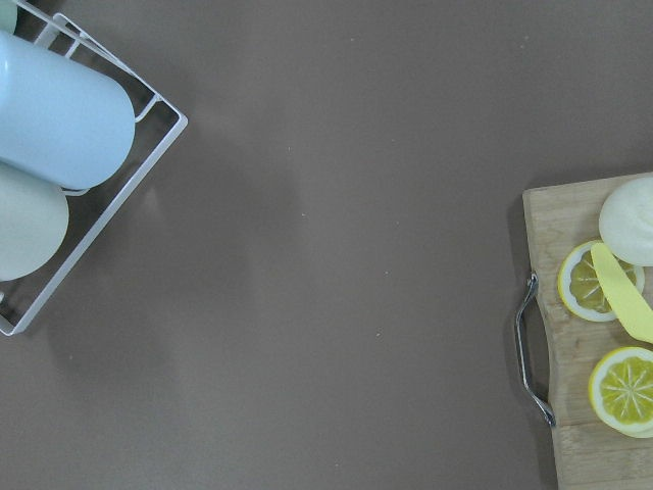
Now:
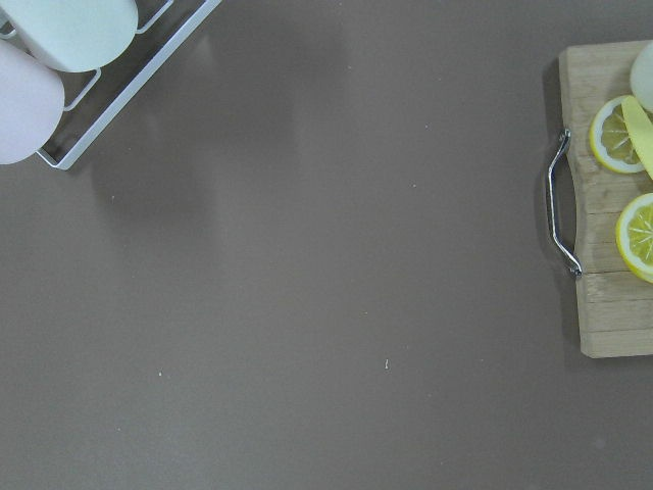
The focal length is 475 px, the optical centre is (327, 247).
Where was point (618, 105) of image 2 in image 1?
[587, 252]
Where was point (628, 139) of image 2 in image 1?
[598, 287]
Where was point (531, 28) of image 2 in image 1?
[492, 163]
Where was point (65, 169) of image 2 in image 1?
[21, 331]
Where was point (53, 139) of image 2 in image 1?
[6, 302]
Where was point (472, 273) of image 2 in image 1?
[444, 422]
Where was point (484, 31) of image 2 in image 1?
[442, 169]
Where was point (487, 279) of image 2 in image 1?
[459, 427]
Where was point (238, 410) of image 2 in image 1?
out of view
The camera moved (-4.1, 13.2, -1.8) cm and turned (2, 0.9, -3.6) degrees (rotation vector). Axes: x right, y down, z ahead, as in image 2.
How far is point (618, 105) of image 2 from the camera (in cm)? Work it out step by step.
Same point in image 1: (587, 252)
Lens distortion: small
Corrected for the turn = (587, 252) rotated by (-2, -0.9, 3.6) degrees = (576, 284)
Disparity in y = 284 - 105 = 179 px
Pixels from centre = 284 - 247 = 37 px
Depth = (focal length * move down - pixels from centre * move ahead) / disparity = (475 * 13.2 - 37 * (-1.8)) / 179 = (6270 - (-66.6)) / 179 = 6336.6 / 179 = 35.4 cm
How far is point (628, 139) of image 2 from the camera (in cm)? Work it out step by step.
Same point in image 1: (598, 287)
Lens distortion: small
Corrected for the turn = (598, 287) rotated by (-2, -0.9, 3.6) degrees = (586, 320)
Disparity in y = 320 - 139 = 181 px
Pixels from centre = 320 - 247 = 73 px
Depth = (focal length * move down - pixels from centre * move ahead) / disparity = (475 * 13.2 - 73 * (-1.8)) / 181 = (6270 - (-131.4)) / 181 = 6401.4 / 181 = 35.4 cm
